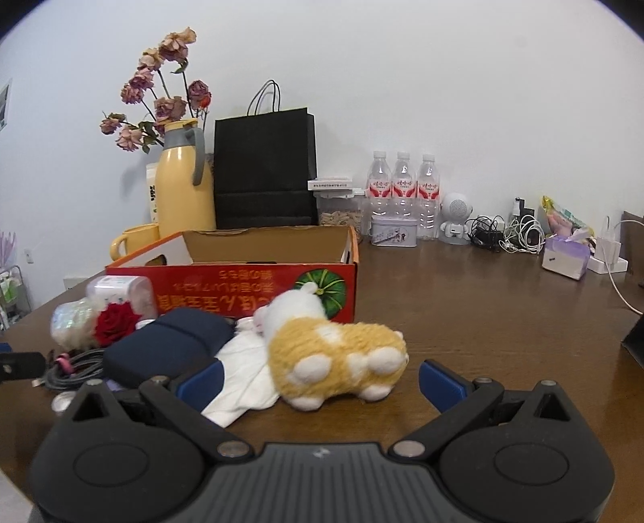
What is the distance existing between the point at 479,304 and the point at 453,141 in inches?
20.96

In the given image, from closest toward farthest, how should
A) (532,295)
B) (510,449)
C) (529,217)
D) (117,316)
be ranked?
(510,449), (117,316), (532,295), (529,217)

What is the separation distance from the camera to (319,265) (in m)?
0.299

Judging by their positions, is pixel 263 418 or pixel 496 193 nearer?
pixel 263 418

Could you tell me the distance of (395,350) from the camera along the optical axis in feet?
0.651

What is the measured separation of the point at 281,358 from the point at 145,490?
0.157 m

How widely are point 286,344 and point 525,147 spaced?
0.865 meters

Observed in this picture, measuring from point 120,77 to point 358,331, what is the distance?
1.194m

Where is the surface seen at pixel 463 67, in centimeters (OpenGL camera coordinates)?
(38.4, 61.1, -58.2)

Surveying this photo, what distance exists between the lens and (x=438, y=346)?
0.283 metres

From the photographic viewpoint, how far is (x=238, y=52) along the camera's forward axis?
63.8 centimetres

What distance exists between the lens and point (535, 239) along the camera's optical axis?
633 mm

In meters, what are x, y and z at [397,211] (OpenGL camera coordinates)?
(0.187, 0.198, -0.716)

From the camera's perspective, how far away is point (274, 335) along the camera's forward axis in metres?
0.213

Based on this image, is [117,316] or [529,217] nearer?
[117,316]

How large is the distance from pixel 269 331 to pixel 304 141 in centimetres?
54.0

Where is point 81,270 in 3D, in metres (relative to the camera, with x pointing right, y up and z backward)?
(-1.059, 0.090, -0.992)

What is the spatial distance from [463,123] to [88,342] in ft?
2.963

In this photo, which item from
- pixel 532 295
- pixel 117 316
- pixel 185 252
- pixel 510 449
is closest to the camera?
pixel 510 449

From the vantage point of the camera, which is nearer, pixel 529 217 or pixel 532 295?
pixel 532 295

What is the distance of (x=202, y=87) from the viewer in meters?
0.535

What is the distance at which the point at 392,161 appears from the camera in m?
0.719

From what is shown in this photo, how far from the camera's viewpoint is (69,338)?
9.16 inches
